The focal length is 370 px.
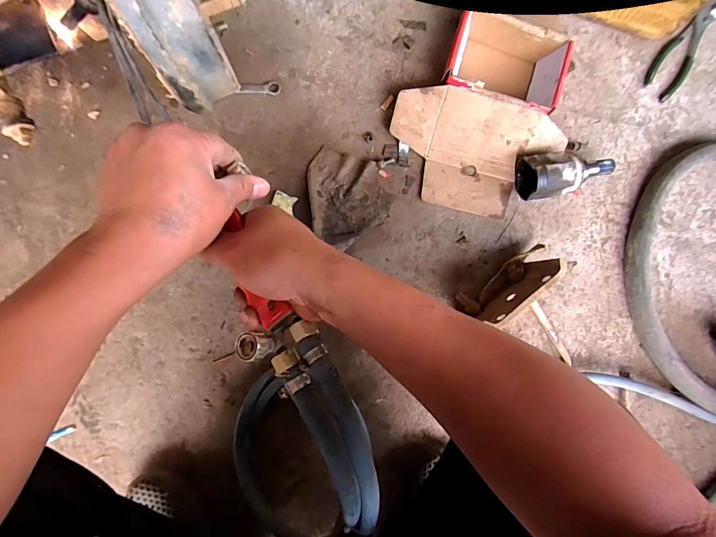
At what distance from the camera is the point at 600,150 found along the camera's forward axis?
642 millimetres

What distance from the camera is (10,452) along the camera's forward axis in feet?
0.708

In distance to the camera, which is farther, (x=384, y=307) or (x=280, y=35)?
(x=280, y=35)

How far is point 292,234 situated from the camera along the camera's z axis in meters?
0.272

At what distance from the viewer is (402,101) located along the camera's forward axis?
1.968 ft

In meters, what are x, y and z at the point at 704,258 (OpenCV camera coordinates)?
(0.628, -0.018, 0.635)

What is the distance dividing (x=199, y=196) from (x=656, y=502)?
0.313 metres

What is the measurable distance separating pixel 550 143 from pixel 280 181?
1.533 ft

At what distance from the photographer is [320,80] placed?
0.634m

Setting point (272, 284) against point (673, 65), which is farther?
point (673, 65)

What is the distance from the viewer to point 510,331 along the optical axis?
24.55 inches

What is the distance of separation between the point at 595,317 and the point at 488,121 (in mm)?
387

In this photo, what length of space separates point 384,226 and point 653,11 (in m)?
0.593

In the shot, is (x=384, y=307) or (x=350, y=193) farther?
(x=350, y=193)

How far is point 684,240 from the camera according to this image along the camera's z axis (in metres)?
0.635

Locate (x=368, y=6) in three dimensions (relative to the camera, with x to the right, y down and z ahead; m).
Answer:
(0.019, -0.460, 0.640)

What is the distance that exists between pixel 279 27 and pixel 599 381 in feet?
2.701

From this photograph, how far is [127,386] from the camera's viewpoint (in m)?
0.597

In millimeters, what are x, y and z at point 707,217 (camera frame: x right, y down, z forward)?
(639, -94, 640)

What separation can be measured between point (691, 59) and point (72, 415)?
1225 millimetres

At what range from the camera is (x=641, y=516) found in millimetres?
172
